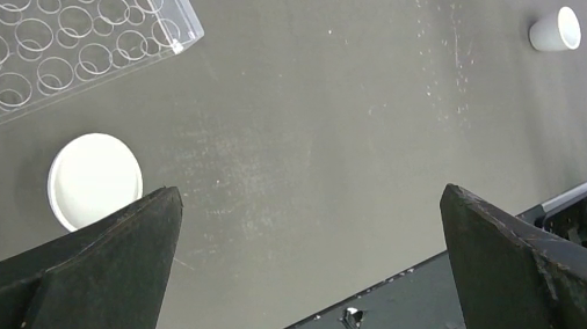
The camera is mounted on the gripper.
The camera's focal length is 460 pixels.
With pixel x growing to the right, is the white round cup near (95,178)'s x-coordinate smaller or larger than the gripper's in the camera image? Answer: smaller
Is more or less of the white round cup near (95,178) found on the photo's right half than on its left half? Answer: less
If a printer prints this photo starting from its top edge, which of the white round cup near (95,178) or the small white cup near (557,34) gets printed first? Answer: the small white cup
